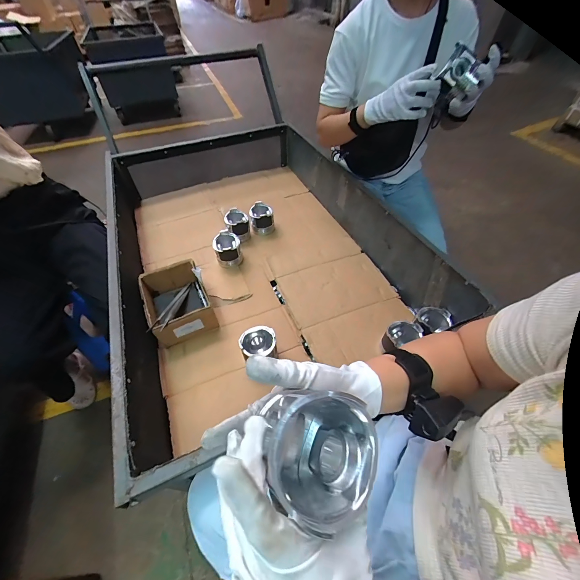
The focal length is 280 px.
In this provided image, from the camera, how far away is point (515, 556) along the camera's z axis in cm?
20.6

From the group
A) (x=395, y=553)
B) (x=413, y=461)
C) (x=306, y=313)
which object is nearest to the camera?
(x=395, y=553)

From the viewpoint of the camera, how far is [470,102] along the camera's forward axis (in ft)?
2.329

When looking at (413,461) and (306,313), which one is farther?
(306,313)

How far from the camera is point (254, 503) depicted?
155 mm

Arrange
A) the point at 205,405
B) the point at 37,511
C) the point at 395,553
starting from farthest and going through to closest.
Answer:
the point at 37,511
the point at 205,405
the point at 395,553

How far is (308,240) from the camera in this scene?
103.3 centimetres

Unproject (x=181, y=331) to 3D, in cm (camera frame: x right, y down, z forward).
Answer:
(-27.5, 10.5, 70.1)

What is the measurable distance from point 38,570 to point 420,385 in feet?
4.008

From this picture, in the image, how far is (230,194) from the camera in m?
1.222

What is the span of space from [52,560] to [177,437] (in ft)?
2.254

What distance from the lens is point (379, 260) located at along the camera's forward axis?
0.920 metres

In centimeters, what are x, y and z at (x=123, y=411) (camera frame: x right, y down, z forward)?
(-27.0, 19.6, 44.8)

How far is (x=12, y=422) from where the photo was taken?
3.057 feet

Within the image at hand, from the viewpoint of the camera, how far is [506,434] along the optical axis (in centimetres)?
23.8

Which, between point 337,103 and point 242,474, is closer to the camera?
point 242,474

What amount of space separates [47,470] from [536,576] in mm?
1337

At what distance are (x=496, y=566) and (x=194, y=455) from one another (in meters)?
0.359

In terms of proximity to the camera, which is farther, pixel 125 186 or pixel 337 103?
pixel 125 186

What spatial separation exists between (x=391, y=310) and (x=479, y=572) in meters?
0.602

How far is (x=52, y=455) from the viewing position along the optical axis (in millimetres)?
983

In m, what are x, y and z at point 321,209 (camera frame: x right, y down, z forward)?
(0.135, -0.341, 1.174)

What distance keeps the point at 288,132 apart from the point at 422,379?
127.9 centimetres
